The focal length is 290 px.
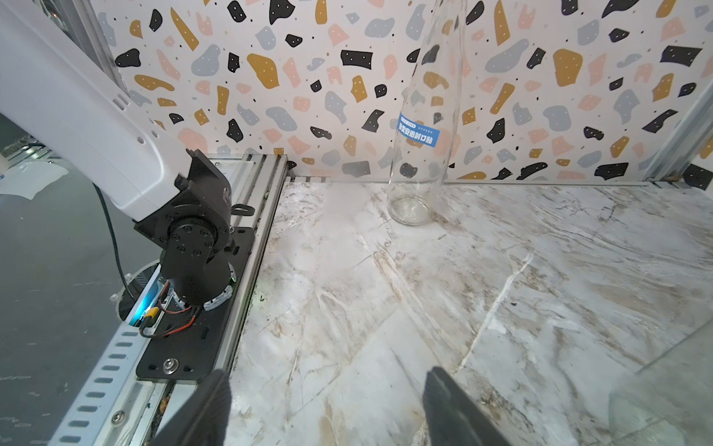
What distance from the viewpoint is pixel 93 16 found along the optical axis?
1.369ft

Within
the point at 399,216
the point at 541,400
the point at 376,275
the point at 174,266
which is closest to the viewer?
the point at 174,266

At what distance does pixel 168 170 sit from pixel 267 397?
0.21m

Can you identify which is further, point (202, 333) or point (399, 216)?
point (399, 216)

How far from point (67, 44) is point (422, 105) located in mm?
317

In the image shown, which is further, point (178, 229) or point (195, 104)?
point (195, 104)

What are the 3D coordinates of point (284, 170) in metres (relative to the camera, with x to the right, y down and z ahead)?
(-0.143, -0.096, 0.560)

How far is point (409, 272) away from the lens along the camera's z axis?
0.38 m

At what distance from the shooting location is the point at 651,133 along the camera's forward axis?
577mm

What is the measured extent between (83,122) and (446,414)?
10.24 inches

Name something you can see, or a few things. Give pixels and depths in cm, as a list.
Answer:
- bottle (414,184): 39.5 cm
- blue label (418,130): 35.4 cm

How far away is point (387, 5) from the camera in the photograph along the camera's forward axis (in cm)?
44.3

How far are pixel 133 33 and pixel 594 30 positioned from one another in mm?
729

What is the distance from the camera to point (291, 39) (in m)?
0.46

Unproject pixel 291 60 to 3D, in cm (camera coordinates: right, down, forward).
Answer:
(-11.1, -25.6, 47.9)

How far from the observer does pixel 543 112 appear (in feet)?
1.80

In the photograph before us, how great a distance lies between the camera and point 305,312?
13.03 inches

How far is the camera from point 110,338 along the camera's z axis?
0.947ft
